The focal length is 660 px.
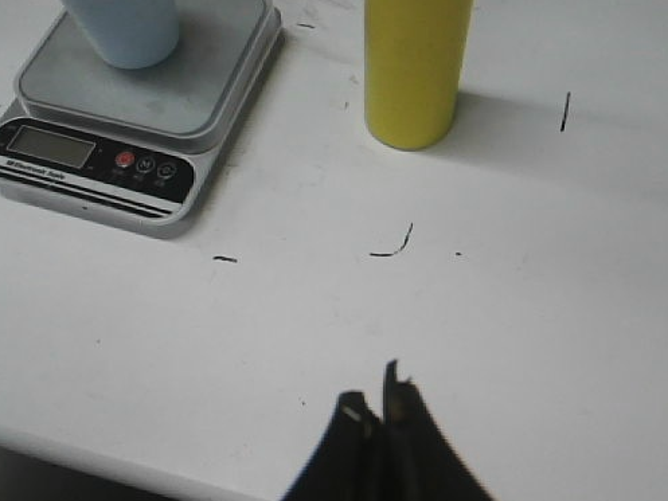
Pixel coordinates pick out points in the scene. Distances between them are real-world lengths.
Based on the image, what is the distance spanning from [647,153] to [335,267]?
0.761 feet

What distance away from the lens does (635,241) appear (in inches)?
16.39

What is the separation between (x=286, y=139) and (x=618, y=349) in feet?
0.842

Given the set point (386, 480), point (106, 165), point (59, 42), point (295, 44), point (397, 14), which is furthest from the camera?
point (295, 44)

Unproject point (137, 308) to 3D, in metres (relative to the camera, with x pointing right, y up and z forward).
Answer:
(-0.118, -0.035, 0.407)

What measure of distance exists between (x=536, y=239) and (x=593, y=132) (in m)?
0.102

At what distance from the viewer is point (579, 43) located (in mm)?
506

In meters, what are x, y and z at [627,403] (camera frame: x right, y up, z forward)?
(0.164, -0.086, 0.363)

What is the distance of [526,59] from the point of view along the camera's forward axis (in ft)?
1.636

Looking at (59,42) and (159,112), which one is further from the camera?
(59,42)

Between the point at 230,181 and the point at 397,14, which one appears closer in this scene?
the point at 397,14

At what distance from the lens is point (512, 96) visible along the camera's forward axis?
482mm

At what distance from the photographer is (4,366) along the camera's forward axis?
0.391 meters

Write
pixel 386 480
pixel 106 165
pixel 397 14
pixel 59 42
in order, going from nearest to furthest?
pixel 386 480 → pixel 397 14 → pixel 106 165 → pixel 59 42

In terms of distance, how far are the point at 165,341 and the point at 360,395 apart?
12.14 inches

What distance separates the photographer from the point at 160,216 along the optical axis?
1.362ft

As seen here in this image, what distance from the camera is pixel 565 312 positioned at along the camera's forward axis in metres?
0.393

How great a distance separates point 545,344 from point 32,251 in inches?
12.63

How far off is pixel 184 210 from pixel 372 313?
134 mm

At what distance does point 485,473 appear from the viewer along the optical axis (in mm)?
349

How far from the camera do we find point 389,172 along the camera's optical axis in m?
0.451

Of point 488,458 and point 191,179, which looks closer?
point 488,458

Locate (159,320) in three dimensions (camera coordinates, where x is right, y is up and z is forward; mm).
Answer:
(-104, -42, 402)
